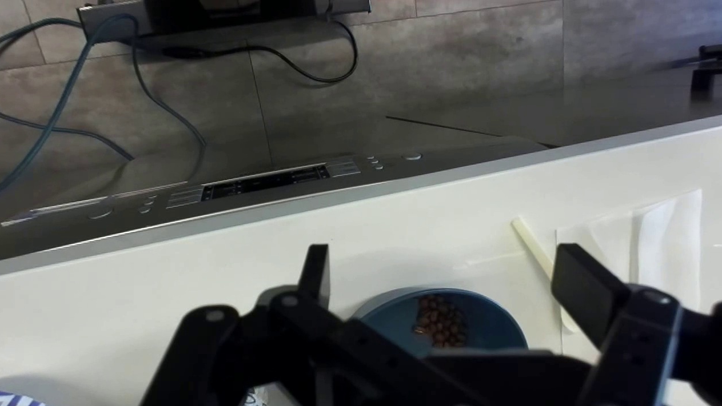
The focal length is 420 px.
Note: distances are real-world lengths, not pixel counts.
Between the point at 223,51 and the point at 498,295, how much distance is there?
3.101 ft

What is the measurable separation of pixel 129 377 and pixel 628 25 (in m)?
1.507

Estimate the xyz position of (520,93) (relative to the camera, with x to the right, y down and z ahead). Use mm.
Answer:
(471, -324, 1234)

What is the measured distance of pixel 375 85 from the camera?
3.765ft

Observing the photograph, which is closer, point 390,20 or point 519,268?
point 519,268

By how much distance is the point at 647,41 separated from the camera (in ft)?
4.200

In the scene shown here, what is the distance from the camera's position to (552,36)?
1.210 m

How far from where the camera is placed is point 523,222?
14.59 inches

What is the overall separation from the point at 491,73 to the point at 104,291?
1.141 m

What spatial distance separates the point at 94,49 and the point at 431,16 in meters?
0.848

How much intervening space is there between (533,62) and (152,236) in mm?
1197

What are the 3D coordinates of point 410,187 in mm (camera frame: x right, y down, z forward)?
(41, -13, 348)

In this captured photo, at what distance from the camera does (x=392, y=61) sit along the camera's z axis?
1.140 meters

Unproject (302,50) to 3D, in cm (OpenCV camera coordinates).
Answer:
(-15.1, -39.6, 109.3)

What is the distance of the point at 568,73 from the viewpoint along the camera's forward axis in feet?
4.096

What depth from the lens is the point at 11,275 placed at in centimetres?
29.4

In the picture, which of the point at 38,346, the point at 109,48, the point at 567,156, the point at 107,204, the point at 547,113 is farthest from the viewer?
the point at 547,113

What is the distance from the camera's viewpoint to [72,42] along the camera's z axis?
1013 mm

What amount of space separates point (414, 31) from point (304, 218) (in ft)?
3.116

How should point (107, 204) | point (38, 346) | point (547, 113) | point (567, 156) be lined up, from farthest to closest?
point (547, 113) > point (107, 204) > point (567, 156) > point (38, 346)

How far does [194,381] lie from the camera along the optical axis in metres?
0.086

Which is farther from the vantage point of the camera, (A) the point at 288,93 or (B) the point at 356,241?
(A) the point at 288,93

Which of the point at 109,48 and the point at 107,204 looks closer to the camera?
the point at 107,204
